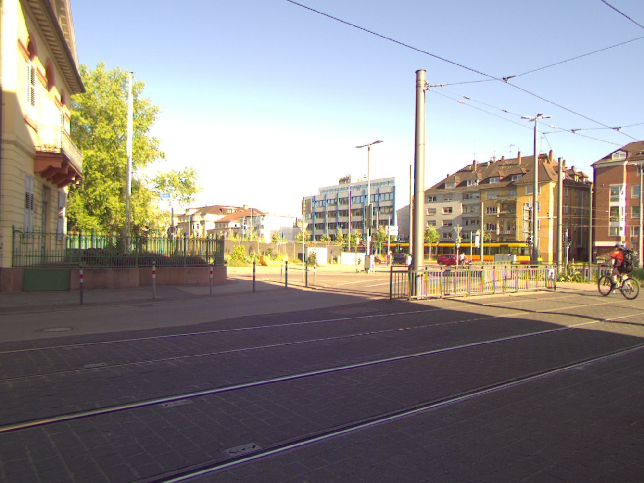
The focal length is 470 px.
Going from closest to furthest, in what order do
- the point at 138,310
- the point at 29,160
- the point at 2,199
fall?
the point at 138,310 < the point at 2,199 < the point at 29,160

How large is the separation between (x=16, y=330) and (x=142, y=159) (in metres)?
46.2

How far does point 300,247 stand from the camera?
188 feet

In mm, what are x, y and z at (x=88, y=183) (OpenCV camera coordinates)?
(-25921, -6174, 50590)

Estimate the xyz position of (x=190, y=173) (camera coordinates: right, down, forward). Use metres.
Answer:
(-16.81, -8.27, 59.33)

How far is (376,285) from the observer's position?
18.1 metres

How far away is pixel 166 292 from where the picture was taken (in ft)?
45.2

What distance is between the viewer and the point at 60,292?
12700mm

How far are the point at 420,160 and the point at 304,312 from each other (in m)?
6.52

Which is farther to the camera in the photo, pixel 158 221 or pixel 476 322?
pixel 158 221

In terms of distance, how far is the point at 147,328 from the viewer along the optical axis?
771cm

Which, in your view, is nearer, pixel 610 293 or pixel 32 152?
pixel 32 152

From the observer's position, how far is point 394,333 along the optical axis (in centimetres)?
787

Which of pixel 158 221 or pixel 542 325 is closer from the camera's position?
pixel 542 325

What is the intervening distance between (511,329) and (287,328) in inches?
156

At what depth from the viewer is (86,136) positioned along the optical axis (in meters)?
51.9

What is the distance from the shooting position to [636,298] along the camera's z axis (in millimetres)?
14990

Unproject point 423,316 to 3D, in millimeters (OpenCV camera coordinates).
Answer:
(2054, 1480, 9926)

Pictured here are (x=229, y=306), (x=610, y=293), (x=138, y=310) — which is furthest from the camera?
(x=610, y=293)

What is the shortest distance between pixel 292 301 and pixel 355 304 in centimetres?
189

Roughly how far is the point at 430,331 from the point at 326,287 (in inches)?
363

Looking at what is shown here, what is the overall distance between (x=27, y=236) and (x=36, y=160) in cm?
256

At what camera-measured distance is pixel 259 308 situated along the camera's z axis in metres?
11.0
